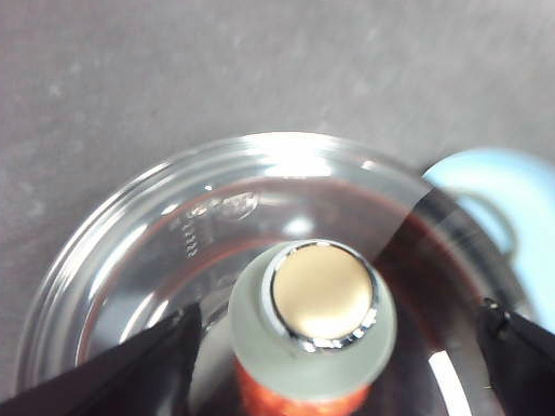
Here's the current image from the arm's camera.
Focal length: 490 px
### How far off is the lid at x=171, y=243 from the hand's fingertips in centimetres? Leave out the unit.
17.5

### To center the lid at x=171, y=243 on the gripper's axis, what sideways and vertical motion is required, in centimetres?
left: 9.6 and down: 3.9

